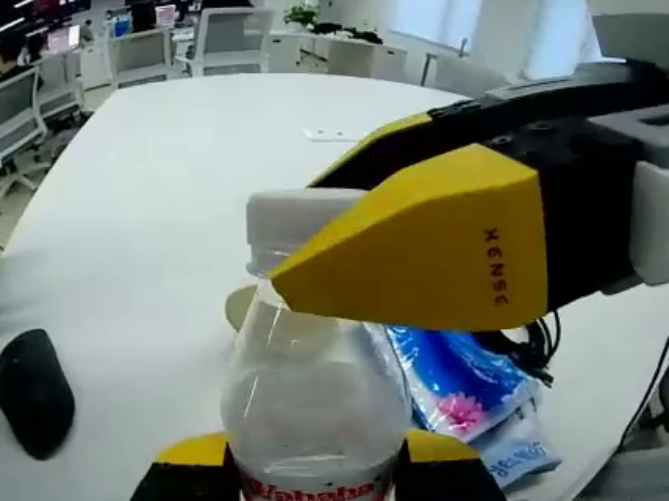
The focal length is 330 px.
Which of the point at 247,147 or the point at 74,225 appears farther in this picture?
the point at 247,147

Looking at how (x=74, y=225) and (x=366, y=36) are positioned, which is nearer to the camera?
(x=74, y=225)

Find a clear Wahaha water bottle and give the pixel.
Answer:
[311,450]

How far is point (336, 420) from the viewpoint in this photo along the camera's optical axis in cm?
7.1

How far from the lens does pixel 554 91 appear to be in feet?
0.236

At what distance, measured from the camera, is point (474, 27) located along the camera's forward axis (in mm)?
2538

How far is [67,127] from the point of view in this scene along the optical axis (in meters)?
1.982

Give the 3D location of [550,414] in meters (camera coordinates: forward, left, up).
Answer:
(0.210, -0.187, -0.131)

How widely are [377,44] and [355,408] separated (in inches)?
141.89

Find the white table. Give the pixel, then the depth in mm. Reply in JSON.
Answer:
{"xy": [168, 152], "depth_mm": 445}

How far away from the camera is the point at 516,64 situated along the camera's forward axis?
7.424 ft

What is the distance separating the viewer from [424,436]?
91 millimetres

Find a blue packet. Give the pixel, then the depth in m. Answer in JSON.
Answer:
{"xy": [465, 386], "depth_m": 0.196}

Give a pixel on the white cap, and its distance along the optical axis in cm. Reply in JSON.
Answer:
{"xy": [304, 214], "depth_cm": 6.6}

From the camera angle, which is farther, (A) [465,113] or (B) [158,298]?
(B) [158,298]

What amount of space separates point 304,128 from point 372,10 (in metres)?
4.743

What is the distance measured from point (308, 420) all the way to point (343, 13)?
591.6cm

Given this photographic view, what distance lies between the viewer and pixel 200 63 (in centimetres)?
159.1

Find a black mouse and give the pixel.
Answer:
[38, 392]

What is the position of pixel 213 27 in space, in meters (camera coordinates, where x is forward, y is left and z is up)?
(1.467, 0.650, 1.290)

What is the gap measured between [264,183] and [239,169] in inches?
2.00

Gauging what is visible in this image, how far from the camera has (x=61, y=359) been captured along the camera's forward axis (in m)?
0.178
